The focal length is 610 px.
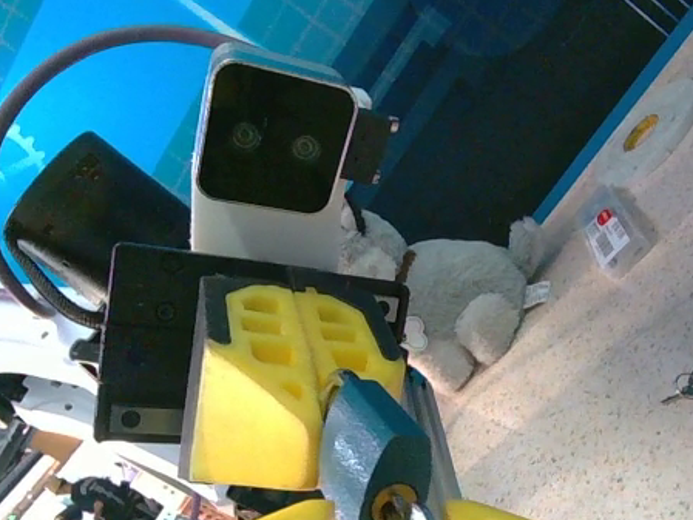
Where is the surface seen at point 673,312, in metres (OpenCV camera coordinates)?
(0.213, 0.034, 0.379)

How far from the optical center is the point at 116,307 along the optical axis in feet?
0.60

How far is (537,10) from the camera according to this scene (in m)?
0.70

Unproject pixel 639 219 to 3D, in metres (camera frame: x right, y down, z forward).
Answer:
(0.243, -0.033, 0.490)

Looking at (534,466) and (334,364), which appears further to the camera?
(534,466)

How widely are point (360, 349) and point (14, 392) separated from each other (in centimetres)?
40.9

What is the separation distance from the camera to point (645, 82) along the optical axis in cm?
68.8

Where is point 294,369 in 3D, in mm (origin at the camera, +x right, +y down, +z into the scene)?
(-12, 25, 137)

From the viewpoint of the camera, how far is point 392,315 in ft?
0.71

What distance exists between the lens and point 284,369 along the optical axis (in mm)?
137

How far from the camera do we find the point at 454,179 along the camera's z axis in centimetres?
74.5

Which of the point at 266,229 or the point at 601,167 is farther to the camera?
the point at 601,167

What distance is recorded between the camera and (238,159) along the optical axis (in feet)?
0.60

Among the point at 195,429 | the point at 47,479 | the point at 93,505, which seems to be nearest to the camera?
the point at 195,429

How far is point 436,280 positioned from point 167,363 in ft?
1.31

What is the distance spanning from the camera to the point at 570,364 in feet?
1.47

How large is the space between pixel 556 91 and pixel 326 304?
64.2 centimetres

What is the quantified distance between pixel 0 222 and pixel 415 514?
80.9 centimetres

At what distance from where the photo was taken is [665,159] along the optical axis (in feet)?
1.68

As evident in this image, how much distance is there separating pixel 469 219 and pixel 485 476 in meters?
0.37

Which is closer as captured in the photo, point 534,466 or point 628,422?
point 628,422

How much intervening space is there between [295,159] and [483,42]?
594 mm

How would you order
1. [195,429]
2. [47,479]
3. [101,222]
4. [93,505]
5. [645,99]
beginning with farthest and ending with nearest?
[47,479]
[93,505]
[645,99]
[101,222]
[195,429]
